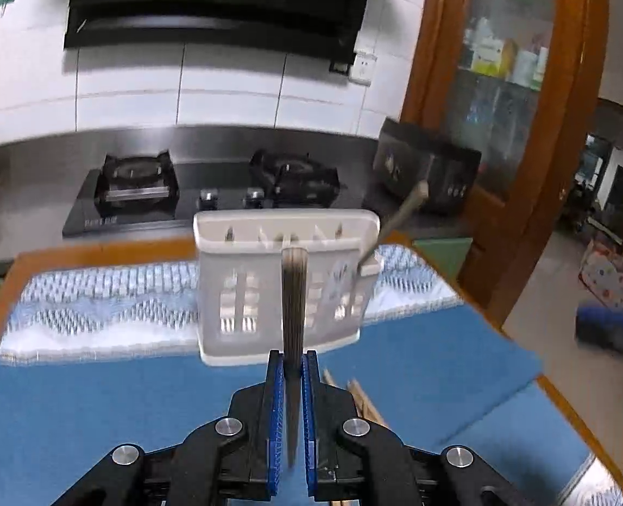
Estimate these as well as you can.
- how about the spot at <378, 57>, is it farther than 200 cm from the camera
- no
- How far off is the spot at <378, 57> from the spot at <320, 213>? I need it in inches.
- Somewhere around 40.4 in.
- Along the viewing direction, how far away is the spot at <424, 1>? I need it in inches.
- I'd estimate 39.2 in.
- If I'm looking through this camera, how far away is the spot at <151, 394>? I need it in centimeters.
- The spot at <151, 394> sits about 27.4 cm away.
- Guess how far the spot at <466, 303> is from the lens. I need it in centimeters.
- I'd say 51.0 cm.
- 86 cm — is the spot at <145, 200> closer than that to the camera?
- yes
